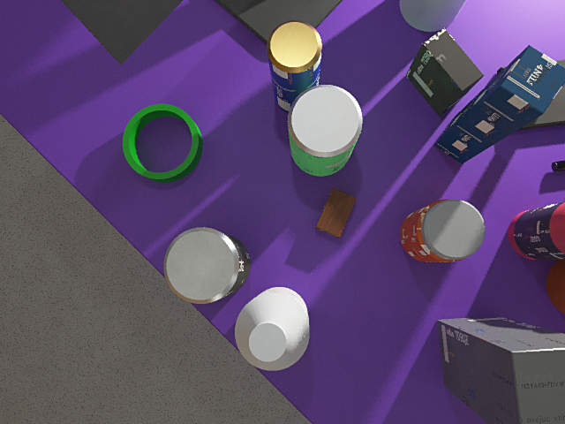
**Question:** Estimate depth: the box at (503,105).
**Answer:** 39.3 cm or so.

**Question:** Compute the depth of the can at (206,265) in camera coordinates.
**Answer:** Roughly 44.7 cm from the viewpoint.

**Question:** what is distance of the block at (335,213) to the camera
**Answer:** Roughly 53.8 cm from the viewpoint.

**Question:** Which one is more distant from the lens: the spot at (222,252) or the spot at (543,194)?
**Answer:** The spot at (543,194) is deeper.

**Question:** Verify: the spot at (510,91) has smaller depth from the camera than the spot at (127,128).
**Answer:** yes

